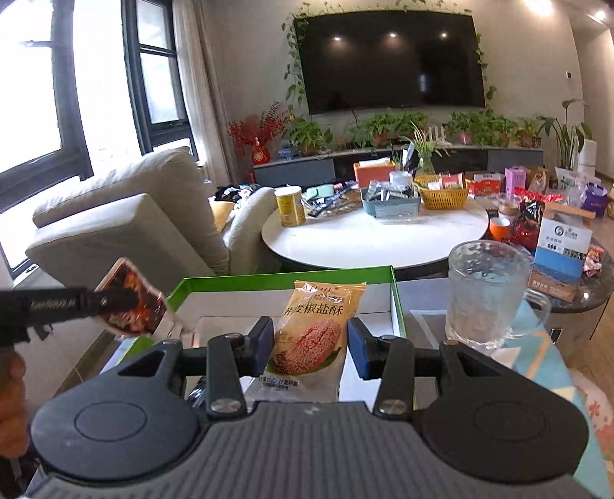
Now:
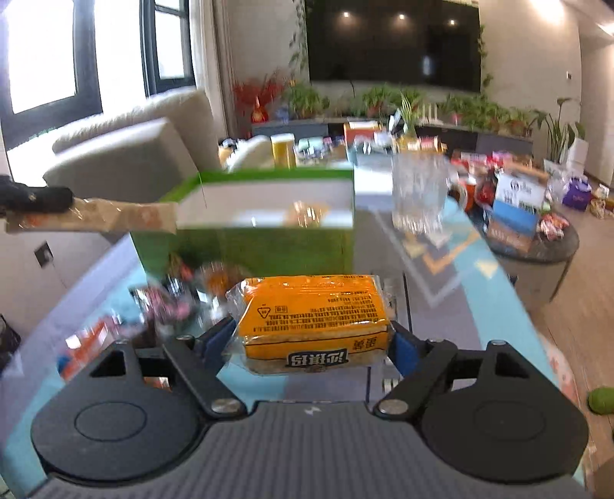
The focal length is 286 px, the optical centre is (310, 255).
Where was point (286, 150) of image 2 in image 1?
[293, 203]
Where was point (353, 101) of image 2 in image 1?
[357, 132]
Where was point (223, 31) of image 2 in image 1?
[214, 68]
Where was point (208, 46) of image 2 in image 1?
[200, 85]
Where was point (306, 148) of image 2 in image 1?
[315, 198]
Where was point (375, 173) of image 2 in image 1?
[399, 226]
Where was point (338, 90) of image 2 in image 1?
[340, 121]
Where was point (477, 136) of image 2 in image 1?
[487, 153]
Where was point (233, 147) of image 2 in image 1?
[235, 195]
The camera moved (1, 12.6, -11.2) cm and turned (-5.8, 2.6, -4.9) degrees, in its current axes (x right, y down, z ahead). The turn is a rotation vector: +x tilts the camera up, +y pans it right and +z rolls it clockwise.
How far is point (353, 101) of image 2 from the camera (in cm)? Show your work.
Same point in image 1: (357, 132)
Lens distortion: too large to triangulate
Depth by eye: about 225.9 cm
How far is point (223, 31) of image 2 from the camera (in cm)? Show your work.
Same point in image 1: (214, 68)
Lens distortion: too large to triangulate
Depth by eye: about 186.3 cm
